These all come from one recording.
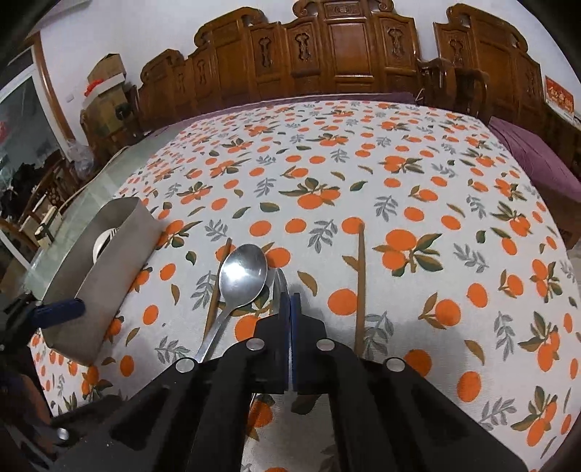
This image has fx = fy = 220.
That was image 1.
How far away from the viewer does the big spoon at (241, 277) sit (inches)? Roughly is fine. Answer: 7 inches
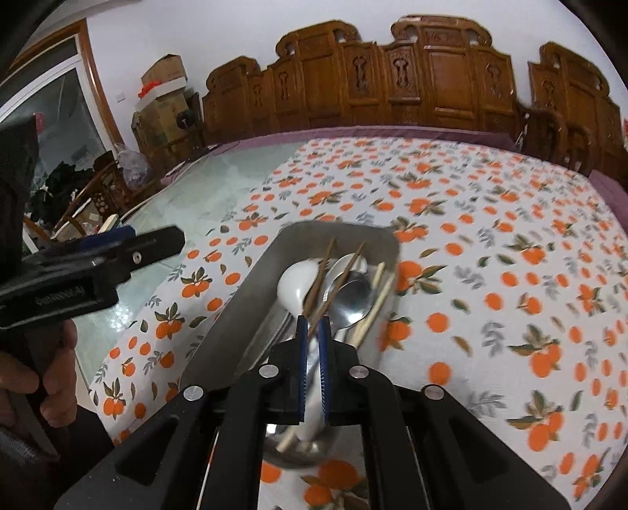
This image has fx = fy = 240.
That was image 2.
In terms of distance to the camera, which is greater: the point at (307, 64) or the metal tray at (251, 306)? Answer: the point at (307, 64)
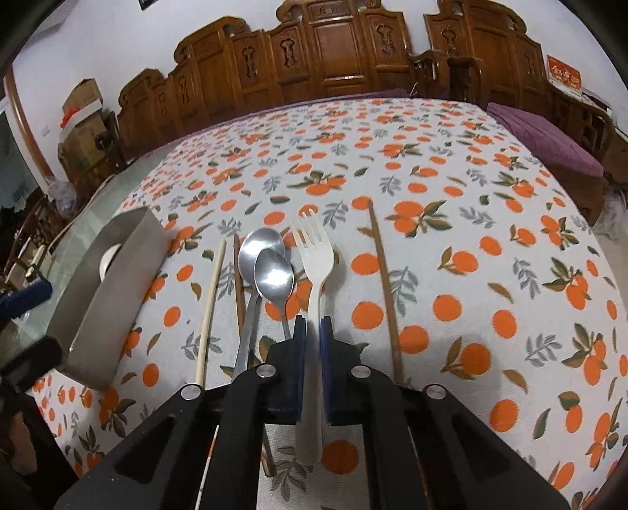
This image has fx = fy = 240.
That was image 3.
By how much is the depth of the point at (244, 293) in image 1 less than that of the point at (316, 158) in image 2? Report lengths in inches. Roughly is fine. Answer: 14 inches
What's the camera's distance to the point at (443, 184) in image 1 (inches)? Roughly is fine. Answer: 8 inches
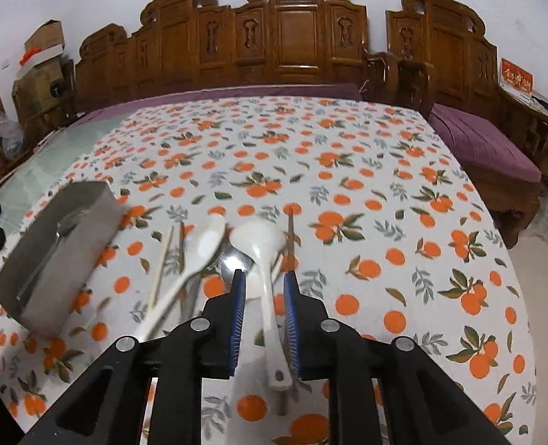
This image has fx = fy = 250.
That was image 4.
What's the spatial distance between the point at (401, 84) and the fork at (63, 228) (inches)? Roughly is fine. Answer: 40 inches
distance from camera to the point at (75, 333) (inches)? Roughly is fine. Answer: 7 inches
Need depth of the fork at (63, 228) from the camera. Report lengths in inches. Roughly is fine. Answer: 10 inches
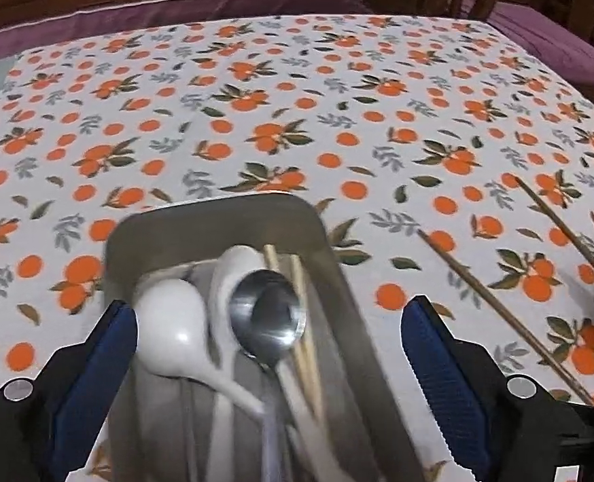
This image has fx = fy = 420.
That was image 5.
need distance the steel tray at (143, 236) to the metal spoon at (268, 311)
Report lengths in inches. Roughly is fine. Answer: 3 inches
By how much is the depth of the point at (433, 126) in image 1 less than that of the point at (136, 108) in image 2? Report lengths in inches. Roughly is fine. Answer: 39 inches
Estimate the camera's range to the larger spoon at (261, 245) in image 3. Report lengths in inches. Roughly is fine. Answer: 7 inches
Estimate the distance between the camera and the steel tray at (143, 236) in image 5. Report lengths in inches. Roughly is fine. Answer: 9 inches
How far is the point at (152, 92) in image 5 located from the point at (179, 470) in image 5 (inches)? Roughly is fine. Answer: 15 inches
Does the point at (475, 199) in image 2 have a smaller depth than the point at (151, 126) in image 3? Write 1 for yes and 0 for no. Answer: 1
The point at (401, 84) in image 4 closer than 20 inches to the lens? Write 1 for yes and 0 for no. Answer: 0
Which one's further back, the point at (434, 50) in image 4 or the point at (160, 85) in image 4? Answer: the point at (160, 85) in image 4
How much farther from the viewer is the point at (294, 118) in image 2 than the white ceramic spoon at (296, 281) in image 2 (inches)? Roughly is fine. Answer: 41 inches
